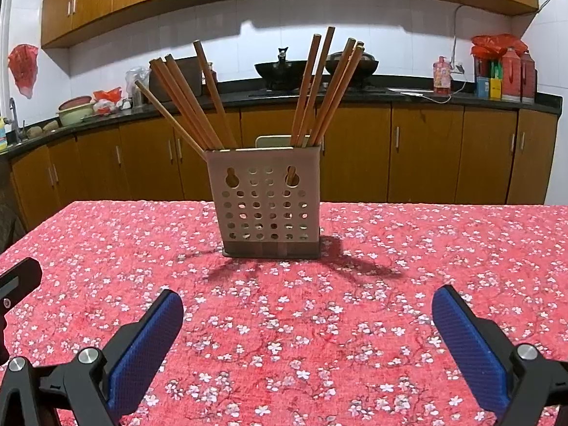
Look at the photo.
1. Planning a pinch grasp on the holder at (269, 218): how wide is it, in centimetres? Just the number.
12.9
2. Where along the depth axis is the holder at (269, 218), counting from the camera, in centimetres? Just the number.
36.4
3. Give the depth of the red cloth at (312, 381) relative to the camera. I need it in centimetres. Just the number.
21.4
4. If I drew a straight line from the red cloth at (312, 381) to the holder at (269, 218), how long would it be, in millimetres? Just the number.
202
